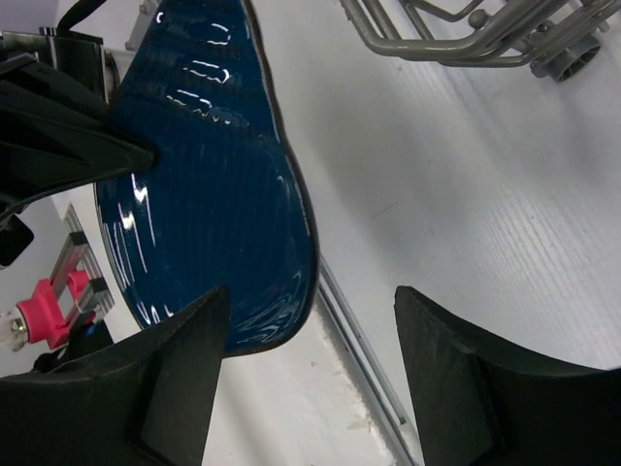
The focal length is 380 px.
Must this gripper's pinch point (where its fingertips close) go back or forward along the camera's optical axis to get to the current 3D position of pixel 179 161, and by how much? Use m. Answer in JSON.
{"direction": "forward", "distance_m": 0.053}

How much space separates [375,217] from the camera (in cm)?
33.6

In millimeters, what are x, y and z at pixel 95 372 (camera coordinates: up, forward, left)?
(-25, 69, 40)

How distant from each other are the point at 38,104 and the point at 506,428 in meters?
0.230

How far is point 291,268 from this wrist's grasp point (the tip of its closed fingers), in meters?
0.017

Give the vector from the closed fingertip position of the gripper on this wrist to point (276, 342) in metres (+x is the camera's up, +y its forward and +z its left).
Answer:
(-0.023, 0.018, 0.015)

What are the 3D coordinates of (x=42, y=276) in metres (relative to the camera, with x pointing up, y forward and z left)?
(-0.105, 0.976, 0.706)

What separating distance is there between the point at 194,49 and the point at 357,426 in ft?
1.248

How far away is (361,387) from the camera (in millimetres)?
388

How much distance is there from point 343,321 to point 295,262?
24.2cm

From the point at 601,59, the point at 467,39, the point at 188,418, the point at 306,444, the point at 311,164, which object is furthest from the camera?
the point at 306,444

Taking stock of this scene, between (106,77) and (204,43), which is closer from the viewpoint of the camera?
(204,43)

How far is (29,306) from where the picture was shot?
0.906 m

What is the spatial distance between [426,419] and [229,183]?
0.131m

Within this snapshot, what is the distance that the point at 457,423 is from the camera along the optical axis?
8.4 centimetres

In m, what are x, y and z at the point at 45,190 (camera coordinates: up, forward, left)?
(0.025, 0.209, 0.150)

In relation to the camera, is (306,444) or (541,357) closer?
(541,357)

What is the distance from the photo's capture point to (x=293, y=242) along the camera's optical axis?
0.160 meters

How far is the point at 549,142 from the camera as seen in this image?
24.1 centimetres

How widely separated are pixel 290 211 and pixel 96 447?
0.362 ft

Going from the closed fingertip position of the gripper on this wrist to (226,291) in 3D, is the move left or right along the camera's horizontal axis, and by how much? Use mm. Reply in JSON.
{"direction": "left", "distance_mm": 31}

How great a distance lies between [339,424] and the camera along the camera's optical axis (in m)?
0.417

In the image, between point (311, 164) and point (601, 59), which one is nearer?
point (601, 59)

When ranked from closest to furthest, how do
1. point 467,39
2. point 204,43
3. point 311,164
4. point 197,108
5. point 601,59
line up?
point 467,39 < point 204,43 < point 197,108 < point 601,59 < point 311,164

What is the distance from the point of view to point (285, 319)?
6.40 inches

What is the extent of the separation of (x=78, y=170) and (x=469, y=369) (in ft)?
0.715

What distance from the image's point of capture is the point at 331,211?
1.201ft
